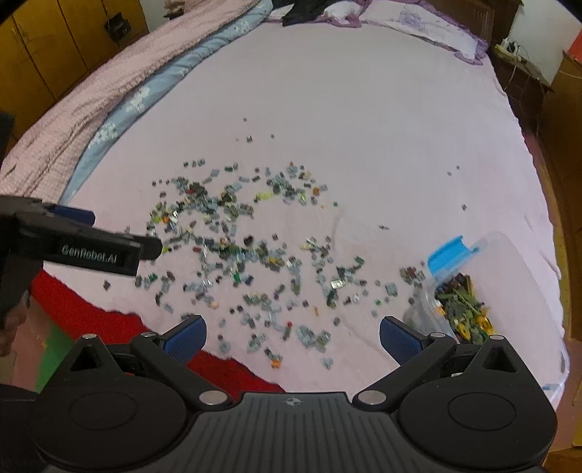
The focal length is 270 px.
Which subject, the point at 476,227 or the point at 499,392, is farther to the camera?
the point at 476,227

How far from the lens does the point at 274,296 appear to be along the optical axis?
0.443 meters

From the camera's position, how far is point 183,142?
62.1 centimetres

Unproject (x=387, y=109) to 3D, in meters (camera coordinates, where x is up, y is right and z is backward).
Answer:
(0.414, 0.263, -0.666)

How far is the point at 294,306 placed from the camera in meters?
0.437

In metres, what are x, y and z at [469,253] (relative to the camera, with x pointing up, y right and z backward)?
(0.002, 0.264, -0.353)

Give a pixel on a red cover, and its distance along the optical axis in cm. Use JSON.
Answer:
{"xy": [108, 320], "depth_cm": 42.6}

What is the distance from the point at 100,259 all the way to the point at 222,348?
1.013ft

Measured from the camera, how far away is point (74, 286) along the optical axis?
458 millimetres

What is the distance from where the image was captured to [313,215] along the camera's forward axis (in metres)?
0.509

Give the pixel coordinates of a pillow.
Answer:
(429, 28)

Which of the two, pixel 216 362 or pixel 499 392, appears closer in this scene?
pixel 499 392

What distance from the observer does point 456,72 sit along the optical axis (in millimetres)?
834

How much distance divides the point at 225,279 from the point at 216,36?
1149mm

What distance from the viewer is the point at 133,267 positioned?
158 millimetres

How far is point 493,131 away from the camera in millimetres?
657

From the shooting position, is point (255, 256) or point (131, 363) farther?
point (255, 256)

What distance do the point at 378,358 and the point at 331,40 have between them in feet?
4.013

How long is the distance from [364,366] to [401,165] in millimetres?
442
